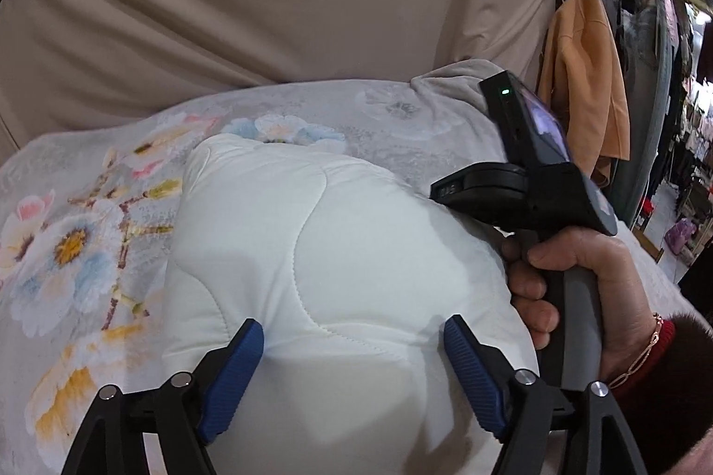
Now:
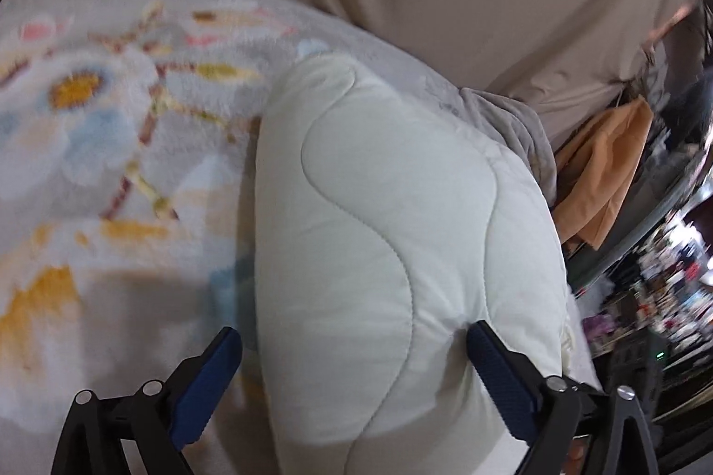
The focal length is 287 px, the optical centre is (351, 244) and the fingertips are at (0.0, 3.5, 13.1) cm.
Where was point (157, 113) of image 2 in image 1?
[128, 242]
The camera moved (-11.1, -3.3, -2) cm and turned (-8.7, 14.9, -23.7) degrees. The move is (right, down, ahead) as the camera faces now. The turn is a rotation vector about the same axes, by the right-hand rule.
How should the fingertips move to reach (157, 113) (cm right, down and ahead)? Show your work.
In image 1: (128, 242)
Lens distortion: too large to triangulate
Depth by eye ≈ 19.3 cm
Right of the camera ≈ -17.2 cm
Down from the camera ≈ -11.7 cm
Offset = (right, down, depth) - fingertips = (-17.2, -11.7, 19.3) - (0.0, 3.5, 13.1) = (-17.2, -15.2, 6.2) cm
Between the fingers? no
